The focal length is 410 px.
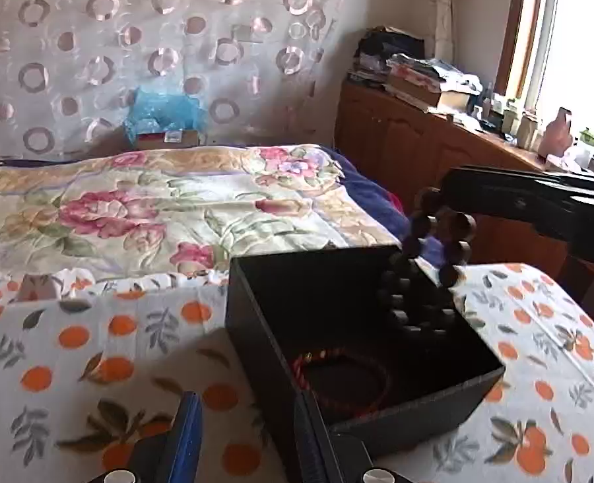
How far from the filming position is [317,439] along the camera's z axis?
0.086 meters

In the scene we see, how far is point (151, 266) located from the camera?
0.776 metres

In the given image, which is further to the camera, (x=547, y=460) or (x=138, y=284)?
(x=138, y=284)

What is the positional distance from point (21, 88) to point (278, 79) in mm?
1272

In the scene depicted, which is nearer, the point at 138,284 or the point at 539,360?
the point at 539,360

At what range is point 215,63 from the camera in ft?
6.119

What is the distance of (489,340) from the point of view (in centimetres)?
31.1

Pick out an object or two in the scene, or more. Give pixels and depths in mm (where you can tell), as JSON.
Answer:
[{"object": "circle-patterned curtain", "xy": [117, 18], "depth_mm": 1538}, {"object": "orange-print cloth", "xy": [39, 381], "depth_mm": 198}, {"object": "bed", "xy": [117, 209], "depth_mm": 967}, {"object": "black box", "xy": [480, 373]}, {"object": "red cord bracelet", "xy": [342, 384]}, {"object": "dark wooden bead bracelet", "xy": [421, 275]}]

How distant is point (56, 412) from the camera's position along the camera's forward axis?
183 millimetres

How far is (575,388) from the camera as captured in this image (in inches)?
10.95

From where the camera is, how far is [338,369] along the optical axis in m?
0.257

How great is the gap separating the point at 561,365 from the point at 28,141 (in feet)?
6.839

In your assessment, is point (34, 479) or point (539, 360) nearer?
point (34, 479)

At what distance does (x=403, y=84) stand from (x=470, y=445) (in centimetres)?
185.4

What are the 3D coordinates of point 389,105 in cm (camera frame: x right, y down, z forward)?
(46.3, -67.8, 189.7)

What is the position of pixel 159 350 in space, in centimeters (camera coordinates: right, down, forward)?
(-8.7, 6.8, 24.1)

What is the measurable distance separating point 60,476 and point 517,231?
4.944 feet

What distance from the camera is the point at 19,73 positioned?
142.7cm
